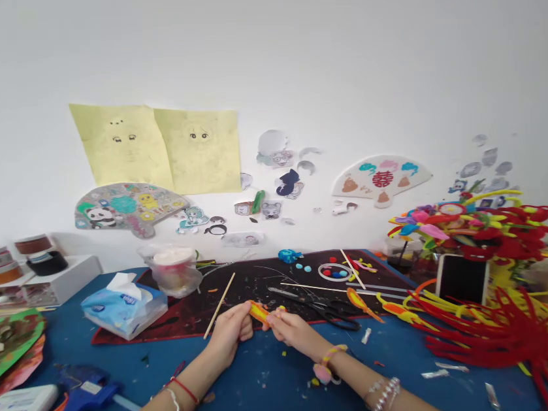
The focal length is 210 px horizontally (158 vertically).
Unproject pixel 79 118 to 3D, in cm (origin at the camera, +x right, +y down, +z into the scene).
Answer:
(-48.9, -29.0, 47.2)

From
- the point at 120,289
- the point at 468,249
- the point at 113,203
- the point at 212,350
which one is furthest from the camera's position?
the point at 113,203

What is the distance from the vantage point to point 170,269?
1.471ft

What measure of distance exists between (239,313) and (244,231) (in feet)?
1.130

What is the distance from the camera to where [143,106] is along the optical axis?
19.25 inches

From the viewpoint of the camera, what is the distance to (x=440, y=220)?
0.491 m

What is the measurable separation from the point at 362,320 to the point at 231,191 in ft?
1.664

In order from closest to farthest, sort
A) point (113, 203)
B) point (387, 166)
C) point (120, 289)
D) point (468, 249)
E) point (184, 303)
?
point (120, 289) → point (184, 303) → point (468, 249) → point (113, 203) → point (387, 166)

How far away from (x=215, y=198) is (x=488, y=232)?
2.035 feet

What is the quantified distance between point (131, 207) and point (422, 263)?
2.749 ft

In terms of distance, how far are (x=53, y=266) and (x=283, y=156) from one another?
0.755 metres

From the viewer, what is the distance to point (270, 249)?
2.319 ft

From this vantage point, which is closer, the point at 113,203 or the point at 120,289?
the point at 120,289

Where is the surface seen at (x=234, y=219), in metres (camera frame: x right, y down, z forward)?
(-0.129, 0.059, 0.651)

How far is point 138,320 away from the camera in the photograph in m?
0.360

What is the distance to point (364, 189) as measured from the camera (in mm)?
704

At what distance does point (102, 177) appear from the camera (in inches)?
21.11

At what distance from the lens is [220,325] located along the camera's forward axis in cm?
34.5

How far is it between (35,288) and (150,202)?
0.451 meters

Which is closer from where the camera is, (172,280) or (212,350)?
(212,350)

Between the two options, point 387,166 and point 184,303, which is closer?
point 184,303

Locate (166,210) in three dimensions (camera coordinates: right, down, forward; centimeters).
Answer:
(-32.5, 2.1, 59.0)

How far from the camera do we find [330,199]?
2.275ft
